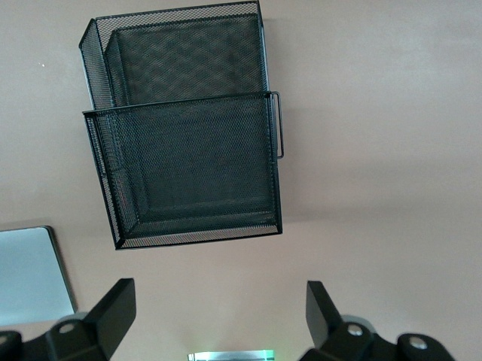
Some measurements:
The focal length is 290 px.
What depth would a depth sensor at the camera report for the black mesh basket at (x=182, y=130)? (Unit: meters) 0.522
